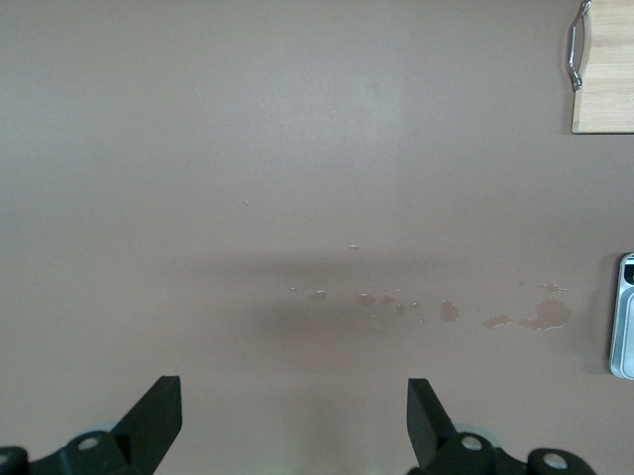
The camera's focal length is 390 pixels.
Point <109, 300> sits 62.4 cm from the camera.
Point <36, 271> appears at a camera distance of 61.8 cm.
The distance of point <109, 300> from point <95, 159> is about 22.5 cm.
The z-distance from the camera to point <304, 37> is 54.7 cm.
